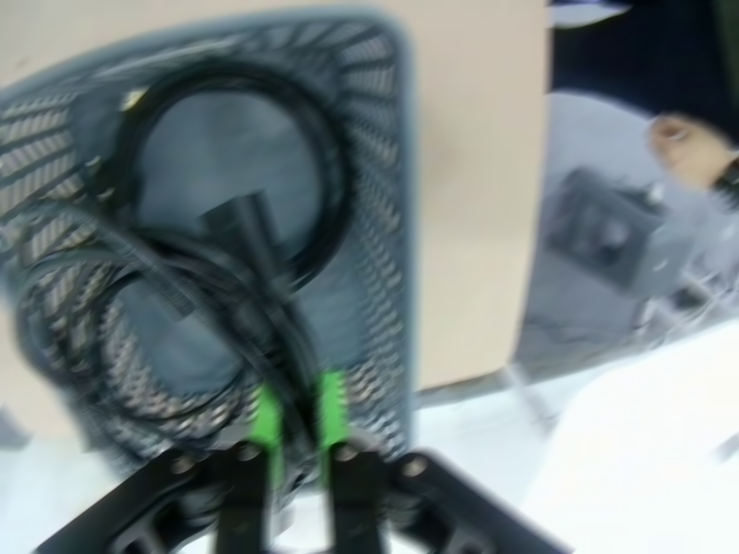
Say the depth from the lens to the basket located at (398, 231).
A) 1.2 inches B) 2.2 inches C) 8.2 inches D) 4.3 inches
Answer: C)
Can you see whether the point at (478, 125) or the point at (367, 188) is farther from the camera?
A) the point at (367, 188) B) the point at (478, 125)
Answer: B)
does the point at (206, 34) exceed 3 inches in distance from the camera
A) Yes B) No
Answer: A)
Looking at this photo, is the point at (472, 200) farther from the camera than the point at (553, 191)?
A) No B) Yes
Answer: A)
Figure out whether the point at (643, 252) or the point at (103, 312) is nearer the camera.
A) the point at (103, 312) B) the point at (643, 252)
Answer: A)
